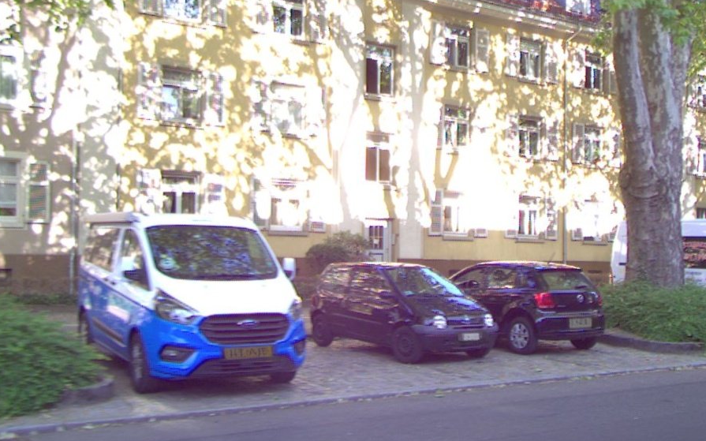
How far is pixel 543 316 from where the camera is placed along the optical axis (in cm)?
1243

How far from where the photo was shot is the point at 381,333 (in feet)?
39.1

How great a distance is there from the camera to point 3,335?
7.93 metres

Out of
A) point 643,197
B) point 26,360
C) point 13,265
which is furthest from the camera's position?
point 13,265

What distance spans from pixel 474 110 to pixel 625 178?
1387 cm

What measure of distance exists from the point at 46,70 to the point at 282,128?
7.10 meters

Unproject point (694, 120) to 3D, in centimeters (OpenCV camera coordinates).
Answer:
(1518, -428, 3471)

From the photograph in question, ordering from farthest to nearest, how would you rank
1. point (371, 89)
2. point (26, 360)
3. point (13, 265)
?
1. point (371, 89)
2. point (13, 265)
3. point (26, 360)

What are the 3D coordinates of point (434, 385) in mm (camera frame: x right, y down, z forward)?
(999, 1943, 9472)

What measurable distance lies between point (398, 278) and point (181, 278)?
5.26 m

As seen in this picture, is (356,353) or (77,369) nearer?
(77,369)

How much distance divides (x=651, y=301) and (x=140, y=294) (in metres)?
9.32

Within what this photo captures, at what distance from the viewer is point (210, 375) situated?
373 inches

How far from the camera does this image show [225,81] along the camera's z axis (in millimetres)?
23495

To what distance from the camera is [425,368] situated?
10408 mm

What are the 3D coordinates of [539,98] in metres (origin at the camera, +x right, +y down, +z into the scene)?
(7.19, -4.53, 30.12)

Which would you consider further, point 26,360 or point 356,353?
point 356,353

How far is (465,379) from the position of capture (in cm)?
986

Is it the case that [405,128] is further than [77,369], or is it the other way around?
[405,128]

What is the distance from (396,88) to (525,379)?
58.2 feet

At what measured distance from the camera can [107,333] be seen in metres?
10.0

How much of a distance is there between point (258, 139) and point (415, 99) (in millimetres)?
6040

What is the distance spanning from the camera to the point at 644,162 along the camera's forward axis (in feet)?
47.6
